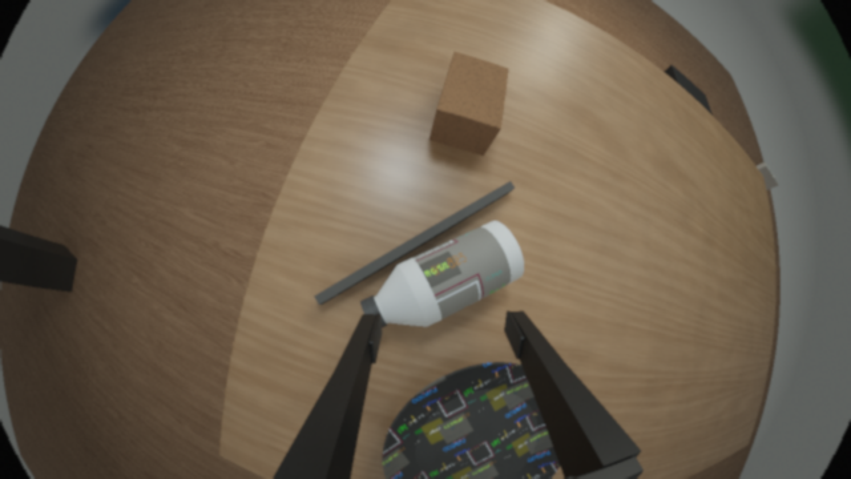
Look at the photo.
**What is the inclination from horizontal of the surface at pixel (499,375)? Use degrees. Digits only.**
30

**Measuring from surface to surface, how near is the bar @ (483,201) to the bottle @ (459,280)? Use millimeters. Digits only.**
9

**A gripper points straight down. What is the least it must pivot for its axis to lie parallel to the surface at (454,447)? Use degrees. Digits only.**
90

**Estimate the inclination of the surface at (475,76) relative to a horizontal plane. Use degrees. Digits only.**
0

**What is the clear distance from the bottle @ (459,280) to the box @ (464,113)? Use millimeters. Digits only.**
89

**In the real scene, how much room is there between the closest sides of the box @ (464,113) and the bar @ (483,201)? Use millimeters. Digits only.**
43

